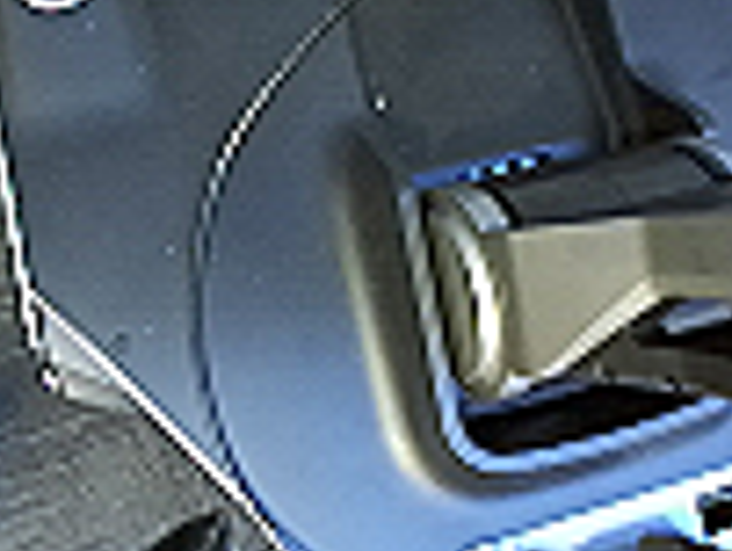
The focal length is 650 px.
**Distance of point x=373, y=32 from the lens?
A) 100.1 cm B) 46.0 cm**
B) 46.0 cm

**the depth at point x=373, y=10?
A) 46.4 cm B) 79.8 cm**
A) 46.4 cm

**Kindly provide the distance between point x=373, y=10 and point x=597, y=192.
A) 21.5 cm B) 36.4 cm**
A) 21.5 cm

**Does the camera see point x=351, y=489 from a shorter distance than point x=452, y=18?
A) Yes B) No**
A) Yes

